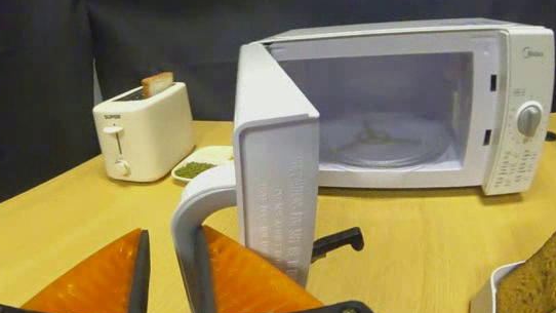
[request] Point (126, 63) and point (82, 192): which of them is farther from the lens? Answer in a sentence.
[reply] From the camera's viewpoint, the farther of point (126, 63) and point (82, 192) is point (126, 63).
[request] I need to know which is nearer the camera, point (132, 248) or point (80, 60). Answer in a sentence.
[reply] Depth-wise, of point (132, 248) and point (80, 60), the nearer is point (132, 248).
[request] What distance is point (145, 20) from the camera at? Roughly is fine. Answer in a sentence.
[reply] The camera's distance to point (145, 20) comes out to 88cm.
